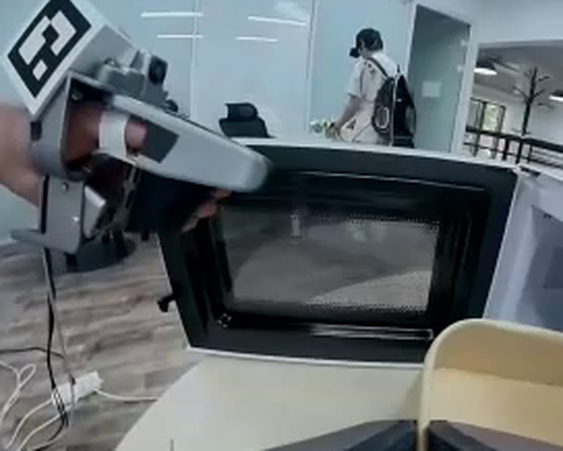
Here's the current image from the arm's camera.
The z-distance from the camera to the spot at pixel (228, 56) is 3.122 metres.
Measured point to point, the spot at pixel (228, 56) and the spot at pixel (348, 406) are 3.409 metres apart.
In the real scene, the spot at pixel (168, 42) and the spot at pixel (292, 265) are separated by 3.348 metres, point to point.
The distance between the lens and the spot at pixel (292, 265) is 0.334 metres.
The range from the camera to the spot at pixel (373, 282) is 0.315 metres.
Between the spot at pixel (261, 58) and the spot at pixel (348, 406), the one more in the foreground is the spot at pixel (348, 406).
